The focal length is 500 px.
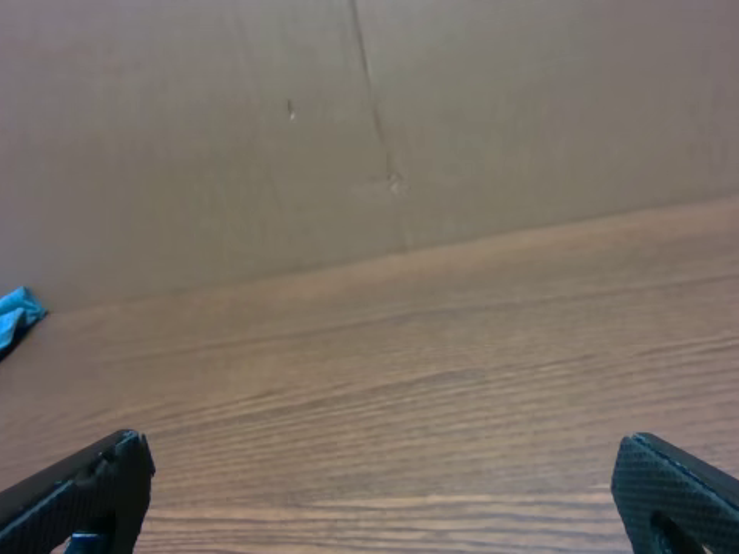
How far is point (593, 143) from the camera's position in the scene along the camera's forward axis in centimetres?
55.6

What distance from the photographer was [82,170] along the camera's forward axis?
0.673 meters

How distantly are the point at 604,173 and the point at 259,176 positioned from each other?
1.366ft

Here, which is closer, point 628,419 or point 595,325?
point 628,419

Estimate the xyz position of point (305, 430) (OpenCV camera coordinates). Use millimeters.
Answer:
(-50, 120, 392)

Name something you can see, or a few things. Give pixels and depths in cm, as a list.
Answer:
- brown wall (354,125): 59.1 cm

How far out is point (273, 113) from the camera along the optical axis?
0.600 m

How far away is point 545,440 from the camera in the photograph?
0.319m

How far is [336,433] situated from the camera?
37.9 cm

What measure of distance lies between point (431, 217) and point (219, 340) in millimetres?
293

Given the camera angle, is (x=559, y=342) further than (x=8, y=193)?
No

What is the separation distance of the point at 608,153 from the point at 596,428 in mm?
361

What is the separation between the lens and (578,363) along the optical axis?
1.231 ft

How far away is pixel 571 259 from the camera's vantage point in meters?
0.517

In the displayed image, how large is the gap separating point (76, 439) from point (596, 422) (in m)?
0.446

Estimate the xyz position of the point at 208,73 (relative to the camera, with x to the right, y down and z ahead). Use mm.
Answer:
(-190, -241, 592)

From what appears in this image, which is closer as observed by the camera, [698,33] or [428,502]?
[428,502]

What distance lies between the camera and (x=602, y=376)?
1.170 ft
